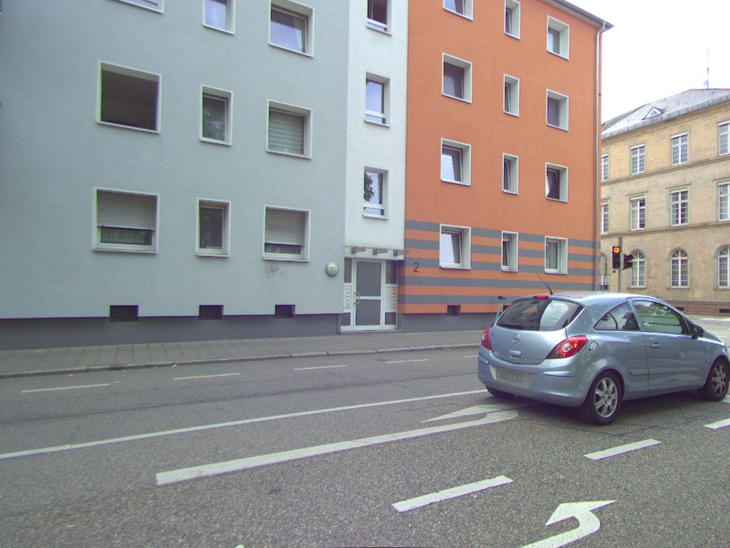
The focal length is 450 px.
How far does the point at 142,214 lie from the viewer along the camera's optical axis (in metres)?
11.0

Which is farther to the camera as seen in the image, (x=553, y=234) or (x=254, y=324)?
(x=553, y=234)

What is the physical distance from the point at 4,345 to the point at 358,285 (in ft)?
27.6

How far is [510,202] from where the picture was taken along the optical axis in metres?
16.2

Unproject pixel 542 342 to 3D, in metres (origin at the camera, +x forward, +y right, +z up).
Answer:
(4.87, 1.96, -0.73)

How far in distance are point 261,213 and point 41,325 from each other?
532 cm

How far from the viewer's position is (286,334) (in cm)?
1214

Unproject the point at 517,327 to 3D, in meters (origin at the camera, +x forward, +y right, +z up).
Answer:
(5.23, 1.81, -0.61)

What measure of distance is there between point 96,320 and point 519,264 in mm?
13246

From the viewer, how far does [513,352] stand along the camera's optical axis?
17.0 feet

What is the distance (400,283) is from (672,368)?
9054mm

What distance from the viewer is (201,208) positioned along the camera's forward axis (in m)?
11.7

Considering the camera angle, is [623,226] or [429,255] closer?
[429,255]

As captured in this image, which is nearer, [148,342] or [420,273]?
[148,342]

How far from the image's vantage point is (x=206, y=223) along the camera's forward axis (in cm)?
1182

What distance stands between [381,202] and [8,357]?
377 inches

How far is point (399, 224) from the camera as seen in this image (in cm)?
1406

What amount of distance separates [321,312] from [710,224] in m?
29.5

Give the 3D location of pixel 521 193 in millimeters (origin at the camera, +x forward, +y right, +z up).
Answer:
(16461, 5852, 2876)

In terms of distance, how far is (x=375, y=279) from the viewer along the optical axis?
14026 mm

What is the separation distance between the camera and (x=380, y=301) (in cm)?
1416

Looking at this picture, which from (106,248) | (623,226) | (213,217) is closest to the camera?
(106,248)

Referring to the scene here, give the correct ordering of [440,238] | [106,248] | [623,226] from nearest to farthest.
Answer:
[106,248], [440,238], [623,226]
